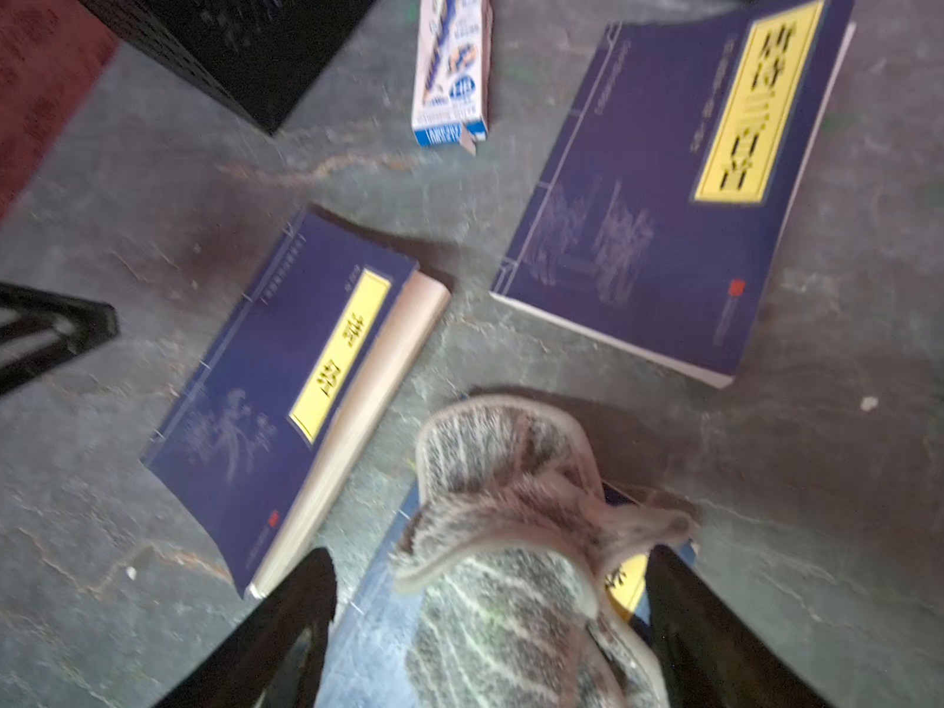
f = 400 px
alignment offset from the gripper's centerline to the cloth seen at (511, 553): right by 0.8 centimetres, down by 4.4 centimetres
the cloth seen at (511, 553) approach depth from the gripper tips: 4.0 centimetres
